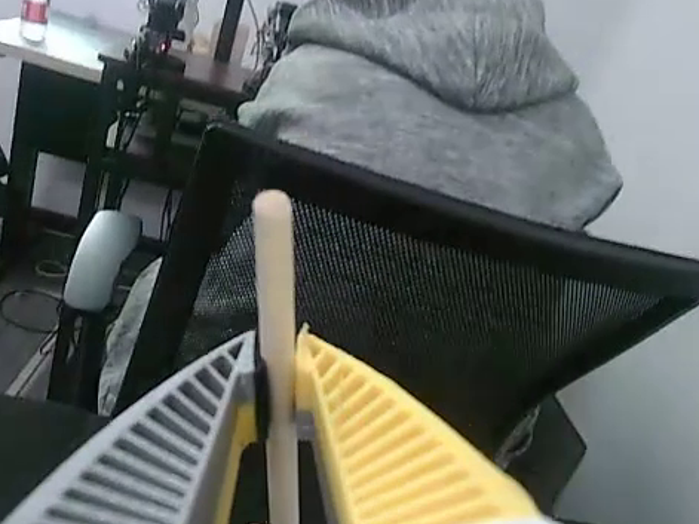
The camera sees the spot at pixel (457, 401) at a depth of 66.1 cm.
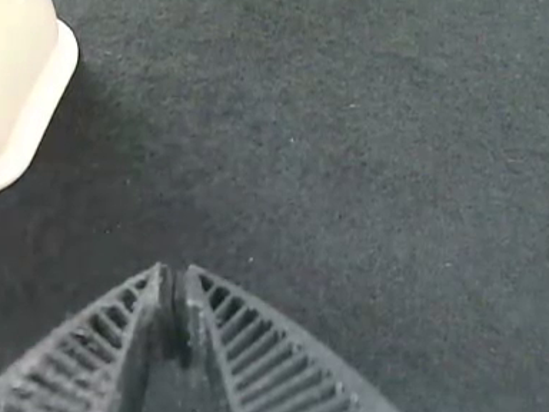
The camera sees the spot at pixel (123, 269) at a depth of 17.4 cm.
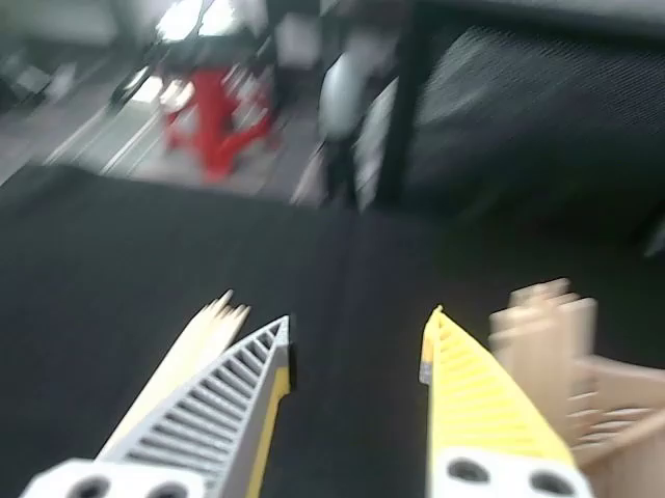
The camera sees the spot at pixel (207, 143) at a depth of 152.2 cm.
